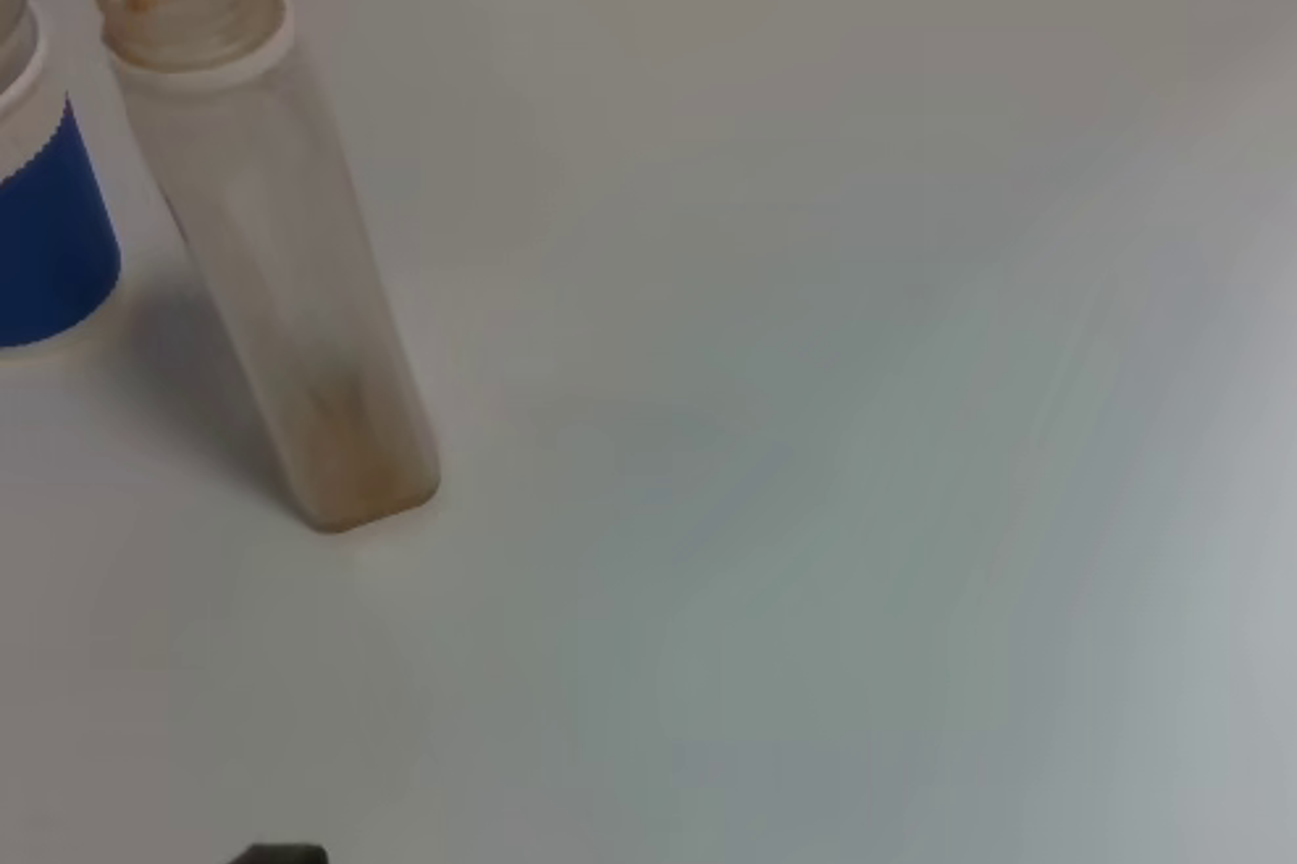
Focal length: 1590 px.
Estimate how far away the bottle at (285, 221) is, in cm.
36.3
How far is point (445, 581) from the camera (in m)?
0.436
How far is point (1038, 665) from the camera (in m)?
0.425
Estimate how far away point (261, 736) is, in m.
0.405
